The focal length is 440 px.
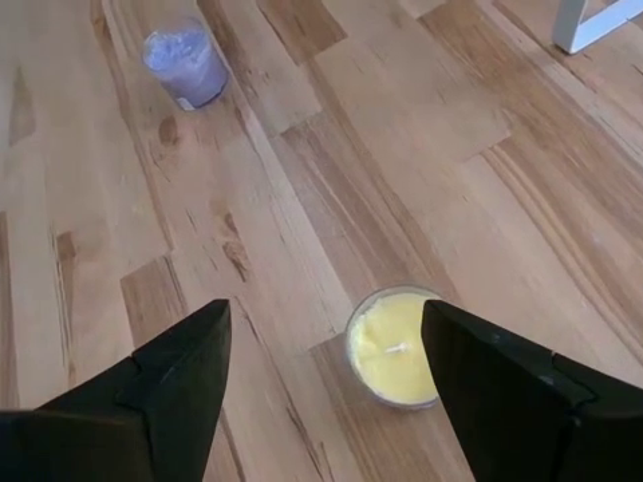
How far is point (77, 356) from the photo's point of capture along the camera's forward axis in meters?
0.27

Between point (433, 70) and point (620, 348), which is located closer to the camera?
point (620, 348)

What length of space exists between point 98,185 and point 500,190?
285 millimetres

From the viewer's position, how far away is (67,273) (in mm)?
299

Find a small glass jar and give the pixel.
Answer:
(395, 351)

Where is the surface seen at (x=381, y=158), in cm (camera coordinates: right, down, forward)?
(3.7, -5.1, 27.2)

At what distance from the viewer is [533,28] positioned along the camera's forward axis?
283 mm

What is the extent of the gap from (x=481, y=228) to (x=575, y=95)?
0.10 meters

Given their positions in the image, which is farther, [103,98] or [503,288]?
[103,98]

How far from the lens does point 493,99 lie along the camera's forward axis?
269 mm

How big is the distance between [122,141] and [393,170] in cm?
22.0

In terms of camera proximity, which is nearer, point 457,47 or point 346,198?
point 346,198

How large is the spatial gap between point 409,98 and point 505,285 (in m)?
0.14

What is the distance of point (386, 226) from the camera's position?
9.96 inches

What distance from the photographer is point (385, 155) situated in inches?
10.73

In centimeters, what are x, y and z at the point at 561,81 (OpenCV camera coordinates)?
(14.1, -9.4, 26.2)

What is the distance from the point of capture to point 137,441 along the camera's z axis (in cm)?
5.4

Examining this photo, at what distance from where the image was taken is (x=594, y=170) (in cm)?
23.7
